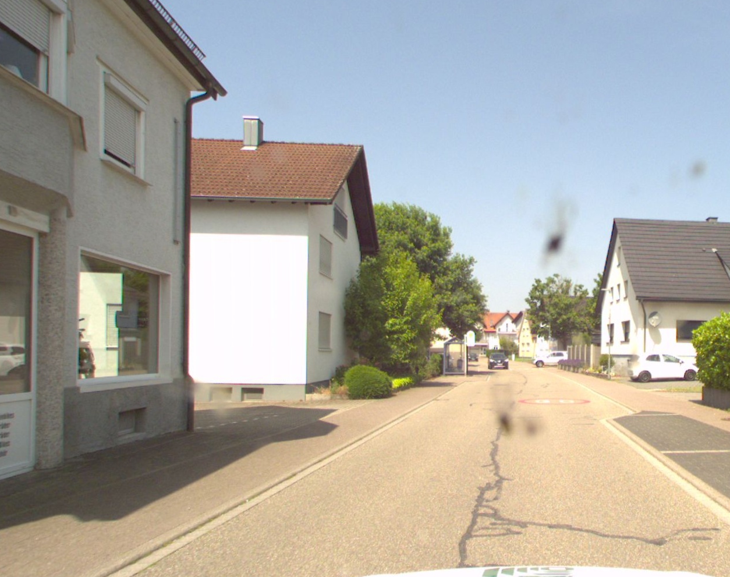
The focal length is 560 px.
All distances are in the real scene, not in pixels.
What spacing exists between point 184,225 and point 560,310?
180 ft

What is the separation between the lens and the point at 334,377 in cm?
2253

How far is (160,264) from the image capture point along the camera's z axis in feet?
36.7

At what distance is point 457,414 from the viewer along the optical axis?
1428cm

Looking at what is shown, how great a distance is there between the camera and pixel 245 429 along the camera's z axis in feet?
40.2

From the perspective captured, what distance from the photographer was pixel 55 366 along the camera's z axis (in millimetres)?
7993

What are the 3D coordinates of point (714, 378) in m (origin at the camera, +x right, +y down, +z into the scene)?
(9.34, 2.30, 13.27)

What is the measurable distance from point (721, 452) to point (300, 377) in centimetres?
1432

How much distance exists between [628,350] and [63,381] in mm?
28841

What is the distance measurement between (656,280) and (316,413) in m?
22.1

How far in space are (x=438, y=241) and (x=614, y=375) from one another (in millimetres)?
15017

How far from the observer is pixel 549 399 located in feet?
58.3

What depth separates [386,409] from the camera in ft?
52.1

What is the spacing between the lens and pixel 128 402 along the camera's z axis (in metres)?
10.0

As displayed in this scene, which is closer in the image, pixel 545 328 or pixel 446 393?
pixel 446 393

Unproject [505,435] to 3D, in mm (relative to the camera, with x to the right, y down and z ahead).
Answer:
(2628, 2711, 10130)

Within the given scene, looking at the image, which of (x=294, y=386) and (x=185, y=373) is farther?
(x=294, y=386)

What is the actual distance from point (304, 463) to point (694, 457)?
5.57 meters

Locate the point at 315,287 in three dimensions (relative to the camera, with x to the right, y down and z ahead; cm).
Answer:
(-144, 1, 2083)

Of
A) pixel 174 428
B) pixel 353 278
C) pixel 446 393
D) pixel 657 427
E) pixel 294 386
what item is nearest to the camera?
pixel 657 427

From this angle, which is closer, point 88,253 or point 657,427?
point 88,253

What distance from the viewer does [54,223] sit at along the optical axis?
8147 millimetres

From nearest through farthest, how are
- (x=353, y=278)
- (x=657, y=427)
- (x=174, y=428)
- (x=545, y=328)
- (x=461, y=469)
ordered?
(x=461, y=469) < (x=657, y=427) < (x=174, y=428) < (x=353, y=278) < (x=545, y=328)
